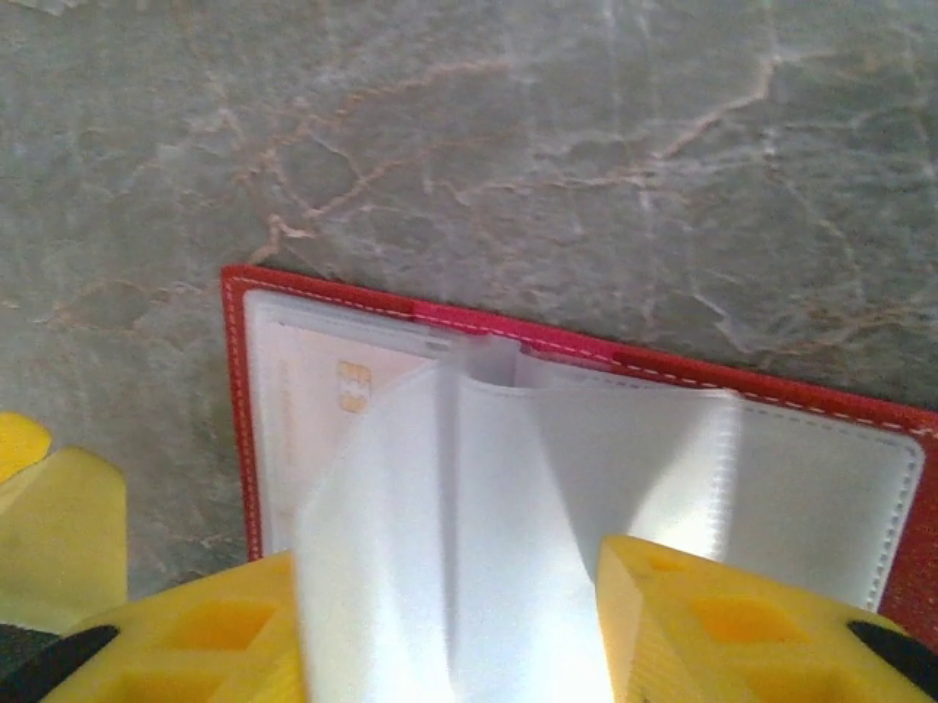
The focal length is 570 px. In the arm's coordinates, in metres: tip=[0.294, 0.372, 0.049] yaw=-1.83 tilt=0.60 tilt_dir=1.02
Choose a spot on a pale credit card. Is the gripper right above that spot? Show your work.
Pale credit card: at (340, 418)
Spot straight below the gripper: (520, 519)
Offset right in the image: about -0.051 m
Offset up in the image: about 0.006 m
Image right, in the arm's axes = (cos(yaw), sin(yaw)) = (cos(-1.83), sin(-1.83)) = (-0.256, -0.967)
Image up, in the arm's axes = (-sin(yaw), cos(yaw)) = (0.967, -0.256)
Move = offset right * image right + offset up * image up = -0.051 * (-0.256, -0.967) + 0.006 * (0.967, -0.256) = (0.019, 0.048) m
Goal = tip + move = (0.294, 0.372) + (0.019, 0.048) = (0.313, 0.420) m
Distance to move = sqrt(0.019^2 + 0.048^2) = 0.052 m
Lined up (within 0.02 m)? 0.052 >= 0.02, so no
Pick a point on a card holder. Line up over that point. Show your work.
Card holder: at (586, 356)
Spot straight below the gripper: (520, 519)
Offset right in the image: about 0.007 m
Offset up in the image: about 0.030 m
Image right, in the arm's axes = (cos(yaw), sin(yaw)) = (cos(-1.83), sin(-1.83)) = (-0.256, -0.967)
Image up, in the arm's axes = (-sin(yaw), cos(yaw)) = (0.967, -0.256)
Move = offset right * image right + offset up * image up = 0.007 * (-0.256, -0.967) + 0.030 * (0.967, -0.256) = (0.027, -0.014) m
Goal = tip + move = (0.294, 0.372) + (0.027, -0.014) = (0.321, 0.358) m
Distance to move = sqrt(0.027^2 + (-0.014)^2) = 0.030 m
Already lined up (within 0.02 m)? 0.030 >= 0.02, so no
